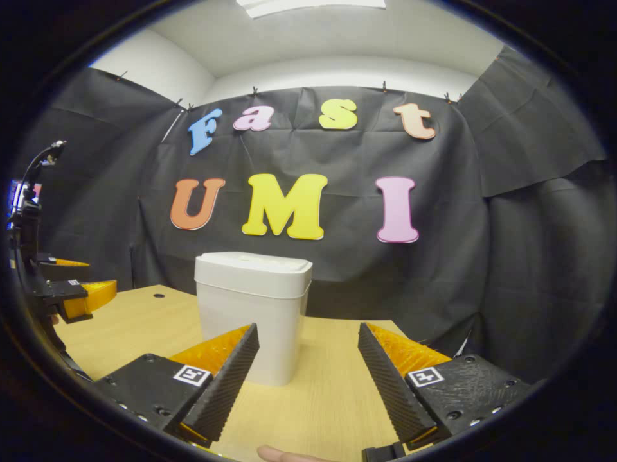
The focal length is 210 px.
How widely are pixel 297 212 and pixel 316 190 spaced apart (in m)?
0.131

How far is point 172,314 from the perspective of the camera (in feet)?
1.857

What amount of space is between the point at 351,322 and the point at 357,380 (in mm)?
390

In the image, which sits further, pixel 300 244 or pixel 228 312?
pixel 300 244

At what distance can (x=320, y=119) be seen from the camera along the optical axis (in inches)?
35.24

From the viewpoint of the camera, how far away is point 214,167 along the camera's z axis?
3.090 ft

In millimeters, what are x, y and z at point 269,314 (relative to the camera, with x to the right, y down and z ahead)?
(-62, 149, 294)

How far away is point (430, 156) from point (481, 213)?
0.361 m

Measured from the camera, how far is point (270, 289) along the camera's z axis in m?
0.295

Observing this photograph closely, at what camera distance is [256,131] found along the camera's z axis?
3.090 feet

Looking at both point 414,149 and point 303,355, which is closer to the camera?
point 303,355

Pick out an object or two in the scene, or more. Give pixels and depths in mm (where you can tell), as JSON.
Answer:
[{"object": "desk", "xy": [324, 398]}, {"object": "bin", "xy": [248, 317], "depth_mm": 297}]

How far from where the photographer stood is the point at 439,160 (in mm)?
715

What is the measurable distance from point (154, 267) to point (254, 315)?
3.219ft

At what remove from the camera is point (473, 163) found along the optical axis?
672 mm

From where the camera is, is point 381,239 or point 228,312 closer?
point 228,312

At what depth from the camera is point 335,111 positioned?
2.905 ft

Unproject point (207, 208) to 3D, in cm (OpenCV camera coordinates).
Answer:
(-48.9, -12.5, 90.3)
